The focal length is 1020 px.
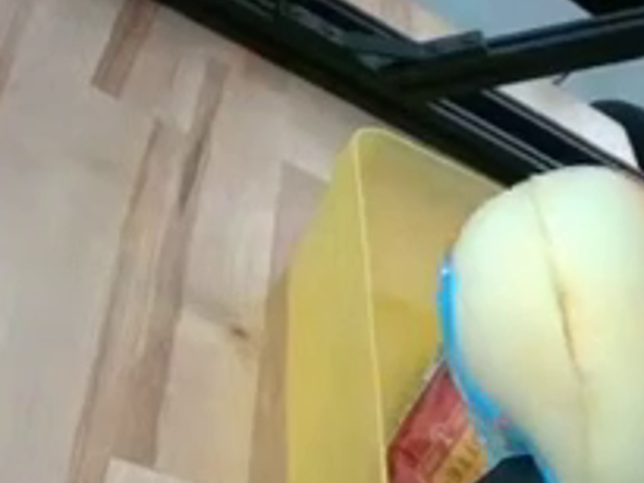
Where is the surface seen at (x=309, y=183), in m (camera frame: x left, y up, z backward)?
(0.004, 0.027, -0.486)

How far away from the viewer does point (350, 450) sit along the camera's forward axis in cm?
29.6

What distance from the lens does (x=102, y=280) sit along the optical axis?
14.63 inches

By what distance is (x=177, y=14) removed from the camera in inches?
21.10

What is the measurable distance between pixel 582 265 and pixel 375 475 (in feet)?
0.587

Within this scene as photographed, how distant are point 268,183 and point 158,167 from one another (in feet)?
0.174

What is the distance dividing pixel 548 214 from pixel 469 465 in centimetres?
27.7

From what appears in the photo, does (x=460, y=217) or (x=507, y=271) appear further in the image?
(x=460, y=217)

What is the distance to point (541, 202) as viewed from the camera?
111 mm

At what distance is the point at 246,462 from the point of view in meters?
0.341

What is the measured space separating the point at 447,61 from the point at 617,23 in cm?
9.3

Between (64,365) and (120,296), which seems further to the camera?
(120,296)

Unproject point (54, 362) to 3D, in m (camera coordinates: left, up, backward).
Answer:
(0.081, -0.038, -0.336)

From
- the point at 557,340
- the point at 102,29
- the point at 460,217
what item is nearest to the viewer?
the point at 557,340

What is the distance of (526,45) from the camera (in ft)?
1.778

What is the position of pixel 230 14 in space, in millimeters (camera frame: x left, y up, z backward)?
(43, 114, -540)

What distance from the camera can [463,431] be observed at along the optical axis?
0.378m

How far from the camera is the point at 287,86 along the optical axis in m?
0.540

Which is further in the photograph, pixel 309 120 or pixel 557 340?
pixel 309 120

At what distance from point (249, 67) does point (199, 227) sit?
14.1 cm

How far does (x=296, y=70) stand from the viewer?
55.5 cm

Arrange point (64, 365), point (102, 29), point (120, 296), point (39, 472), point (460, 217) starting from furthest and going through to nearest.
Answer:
point (102, 29), point (460, 217), point (120, 296), point (64, 365), point (39, 472)

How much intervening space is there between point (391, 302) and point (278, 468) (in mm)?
116
